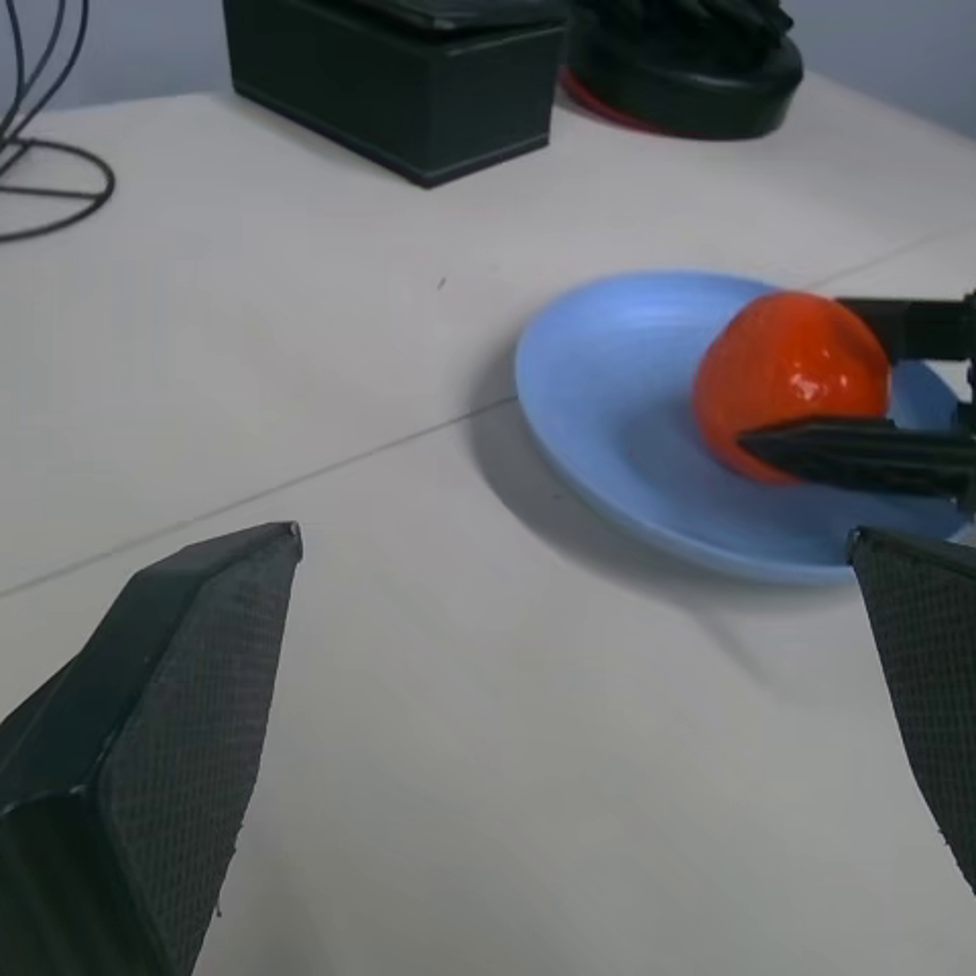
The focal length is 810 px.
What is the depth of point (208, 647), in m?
0.074
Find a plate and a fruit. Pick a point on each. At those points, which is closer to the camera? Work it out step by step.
Plate: pixel (608, 356), depth ≈ 37.4 cm
Fruit: pixel (798, 356), depth ≈ 28.3 cm
Depths: 28.3 < 37.4
Closer to the camera: fruit
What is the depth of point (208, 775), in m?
0.073
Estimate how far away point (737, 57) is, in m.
0.624
